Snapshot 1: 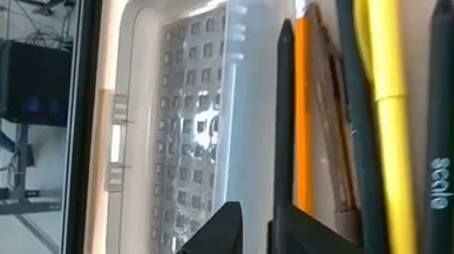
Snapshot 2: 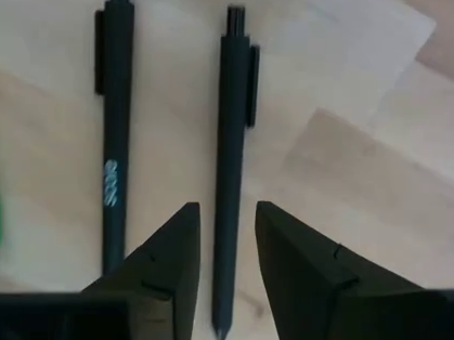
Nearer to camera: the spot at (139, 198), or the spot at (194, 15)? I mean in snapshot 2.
the spot at (194, 15)

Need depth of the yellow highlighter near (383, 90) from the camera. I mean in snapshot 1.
150 mm

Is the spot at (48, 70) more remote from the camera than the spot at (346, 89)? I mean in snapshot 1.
yes

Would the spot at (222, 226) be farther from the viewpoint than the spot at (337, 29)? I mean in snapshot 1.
no

